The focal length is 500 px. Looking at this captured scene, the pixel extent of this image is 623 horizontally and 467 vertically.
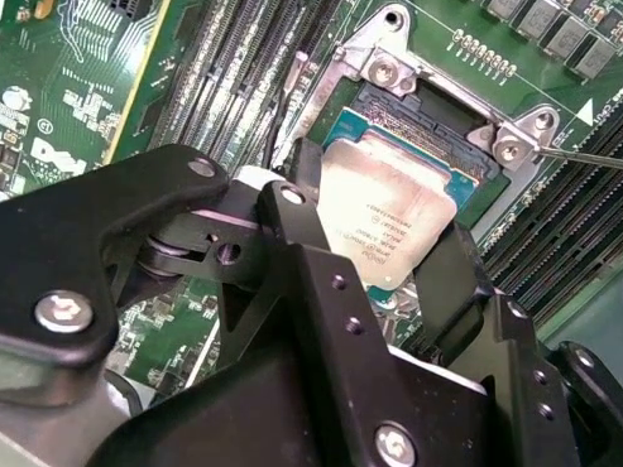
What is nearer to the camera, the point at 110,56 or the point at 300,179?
the point at 300,179

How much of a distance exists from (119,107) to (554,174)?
14.6 centimetres

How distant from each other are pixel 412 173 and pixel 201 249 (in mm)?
69

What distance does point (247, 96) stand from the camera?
159 mm

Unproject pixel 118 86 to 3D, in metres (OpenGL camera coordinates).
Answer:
(-0.062, 0.047, -0.165)

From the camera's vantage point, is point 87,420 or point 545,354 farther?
point 545,354

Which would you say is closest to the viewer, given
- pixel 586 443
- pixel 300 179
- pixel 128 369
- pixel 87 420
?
pixel 87 420

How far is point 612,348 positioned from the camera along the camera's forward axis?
16.8cm

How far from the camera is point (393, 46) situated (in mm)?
146

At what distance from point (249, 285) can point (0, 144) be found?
122mm

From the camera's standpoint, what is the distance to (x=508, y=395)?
0.284ft

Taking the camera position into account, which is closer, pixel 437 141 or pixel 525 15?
pixel 525 15

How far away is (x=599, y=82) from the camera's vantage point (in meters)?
0.146

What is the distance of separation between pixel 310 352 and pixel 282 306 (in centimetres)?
1.7

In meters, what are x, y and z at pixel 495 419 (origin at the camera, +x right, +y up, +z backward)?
(0.032, -0.033, -0.085)

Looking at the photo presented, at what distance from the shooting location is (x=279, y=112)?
16.1 cm

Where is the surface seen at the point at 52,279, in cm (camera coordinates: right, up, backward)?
(-3.4, -0.6, -6.8)

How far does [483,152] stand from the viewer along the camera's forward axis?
15.9 cm

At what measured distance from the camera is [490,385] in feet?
0.316

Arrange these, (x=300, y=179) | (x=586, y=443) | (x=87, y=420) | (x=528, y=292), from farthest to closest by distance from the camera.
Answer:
1. (x=528, y=292)
2. (x=300, y=179)
3. (x=586, y=443)
4. (x=87, y=420)

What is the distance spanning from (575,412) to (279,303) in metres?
0.071

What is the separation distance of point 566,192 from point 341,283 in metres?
0.110

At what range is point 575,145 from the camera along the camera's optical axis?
0.157 metres
